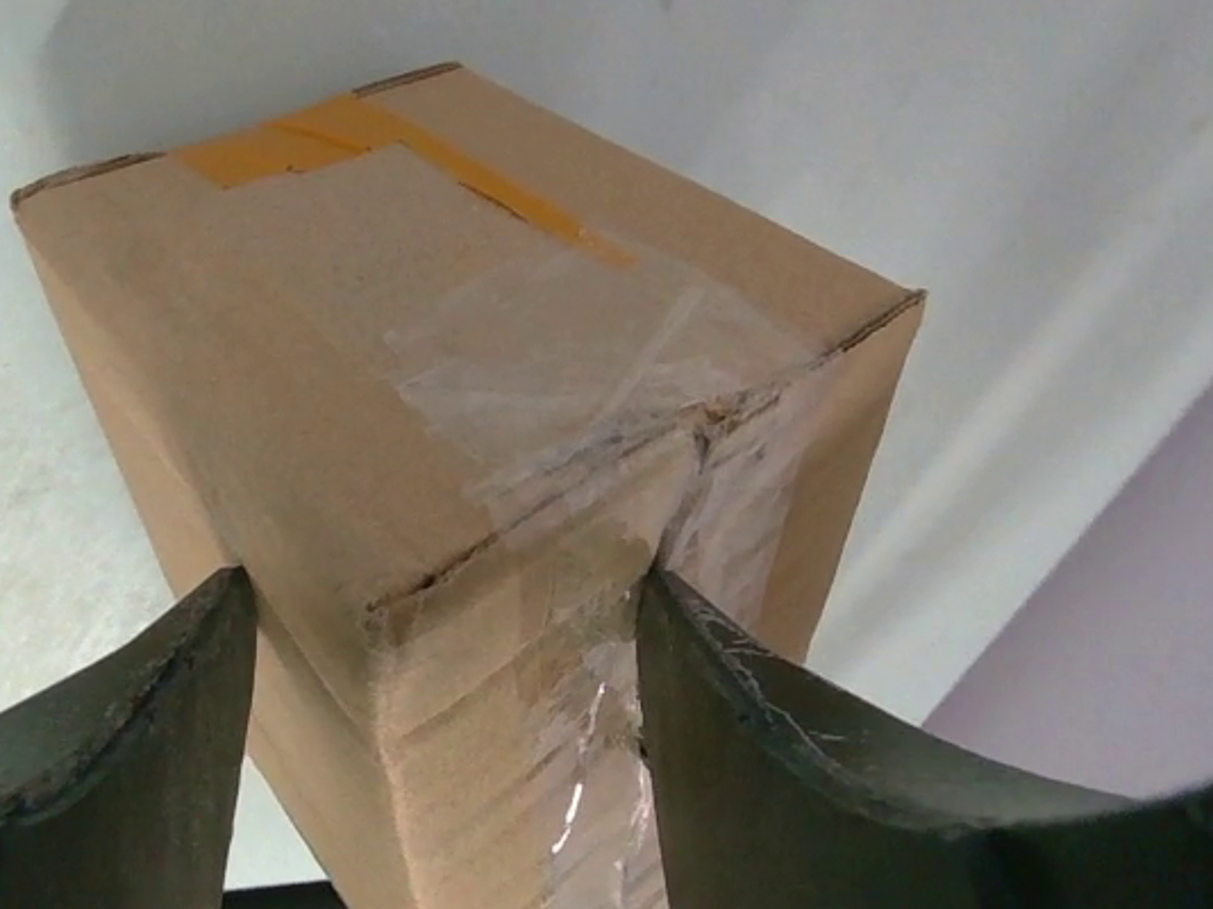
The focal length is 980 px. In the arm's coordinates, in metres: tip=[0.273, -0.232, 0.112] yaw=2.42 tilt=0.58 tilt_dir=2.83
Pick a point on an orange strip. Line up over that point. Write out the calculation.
Orange strip: at (328, 132)
Spot straight below the gripper: (449, 591)
Gap right in the picture ≈ 0.023 m (measured in the arm's xy plane; from this camera angle, the point appears left of the landing spot)
Gap up in the picture ≈ 0.042 m
Picture right, in the arm's axes = (cos(yaw), sin(yaw)) = (cos(2.42), sin(2.42)) = (-0.751, 0.661)
Picture up, in the arm's axes = (-sin(yaw), cos(yaw)) = (-0.661, -0.751)
Move = gap right × picture right + gap up × picture up = 0.023 × (-0.751, 0.661) + 0.042 × (-0.661, -0.751) = (-0.045, -0.016) m
New position = tip + move = (0.273, -0.232) + (-0.045, -0.016) = (0.228, -0.248) m
Distance to move = √((-0.045)² + (-0.016)²) = 0.048 m
Lined up before moving (within 0.02 m)? 0.048 ≥ 0.02, so no
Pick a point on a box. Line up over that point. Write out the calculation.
Box: at (475, 369)
Spot straight below the gripper: (449, 591)
Gap right in the picture ≈ 0.009 m
Gap up in the picture ≈ 0.033 m
Picture right, in the arm's axes = (cos(yaw), sin(yaw)) = (cos(2.42), sin(2.42)) = (-0.751, 0.661)
Picture up, in the arm's axes = (-sin(yaw), cos(yaw)) = (-0.661, -0.751)
Move = gap right × picture right + gap up × picture up = 0.009 × (-0.751, 0.661) + 0.033 × (-0.661, -0.751) = (-0.029, -0.019) m
New position = tip + move = (0.273, -0.232) + (-0.029, -0.019) = (0.244, -0.251) m
Distance to move = √((-0.029)² + (-0.019)²) = 0.035 m
Lined up before moving (within 0.02 m)? 0.035 ≥ 0.02, so no
